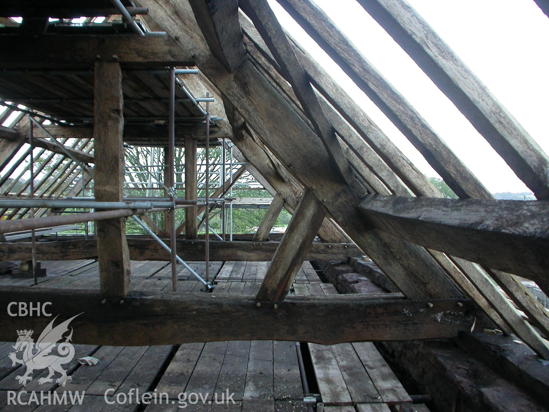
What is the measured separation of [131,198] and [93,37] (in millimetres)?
2171

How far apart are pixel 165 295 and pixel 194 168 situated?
3.07 metres

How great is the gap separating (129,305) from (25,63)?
1.74 meters

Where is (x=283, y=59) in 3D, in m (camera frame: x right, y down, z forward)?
(0.04, -0.66, 1.42)

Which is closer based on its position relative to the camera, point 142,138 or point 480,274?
point 480,274

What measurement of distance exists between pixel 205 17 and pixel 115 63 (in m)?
1.01

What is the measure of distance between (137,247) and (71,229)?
14.3ft

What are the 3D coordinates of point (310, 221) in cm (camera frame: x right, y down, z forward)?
(22, 9, 196)

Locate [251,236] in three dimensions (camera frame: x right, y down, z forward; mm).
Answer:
(-463, 610, 6297)

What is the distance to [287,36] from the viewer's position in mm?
1552

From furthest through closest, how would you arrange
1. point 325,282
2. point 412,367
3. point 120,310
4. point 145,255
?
point 325,282, point 145,255, point 412,367, point 120,310

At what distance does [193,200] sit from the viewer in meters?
4.12

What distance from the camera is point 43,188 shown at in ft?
27.7

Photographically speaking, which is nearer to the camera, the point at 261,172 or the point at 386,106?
the point at 386,106

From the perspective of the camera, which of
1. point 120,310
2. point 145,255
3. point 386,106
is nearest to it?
point 386,106

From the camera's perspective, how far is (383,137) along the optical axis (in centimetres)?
153

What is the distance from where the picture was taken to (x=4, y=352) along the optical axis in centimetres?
252

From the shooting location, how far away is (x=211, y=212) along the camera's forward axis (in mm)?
9398

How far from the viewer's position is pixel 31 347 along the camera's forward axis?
2.44 m

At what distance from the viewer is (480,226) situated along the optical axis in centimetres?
87

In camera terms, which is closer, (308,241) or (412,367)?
(308,241)

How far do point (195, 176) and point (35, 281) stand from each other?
7.61ft

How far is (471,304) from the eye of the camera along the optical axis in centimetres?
202
